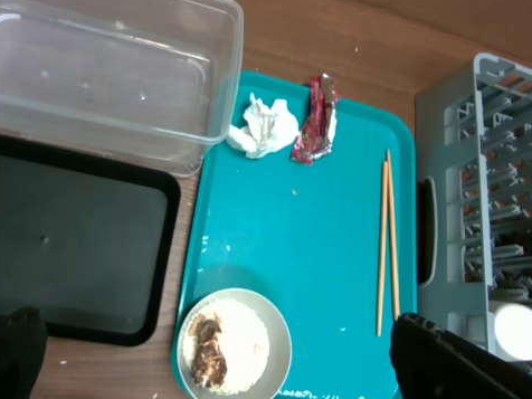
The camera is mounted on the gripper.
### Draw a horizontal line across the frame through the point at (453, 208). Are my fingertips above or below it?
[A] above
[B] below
B

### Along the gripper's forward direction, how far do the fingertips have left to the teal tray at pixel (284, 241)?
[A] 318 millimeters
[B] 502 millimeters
A

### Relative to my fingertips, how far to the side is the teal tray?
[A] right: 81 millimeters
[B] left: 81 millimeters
A

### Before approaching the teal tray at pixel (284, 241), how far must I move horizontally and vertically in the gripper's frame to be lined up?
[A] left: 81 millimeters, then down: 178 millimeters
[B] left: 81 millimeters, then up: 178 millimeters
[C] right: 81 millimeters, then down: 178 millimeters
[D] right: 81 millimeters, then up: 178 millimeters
C

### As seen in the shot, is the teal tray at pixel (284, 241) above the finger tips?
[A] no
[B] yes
B

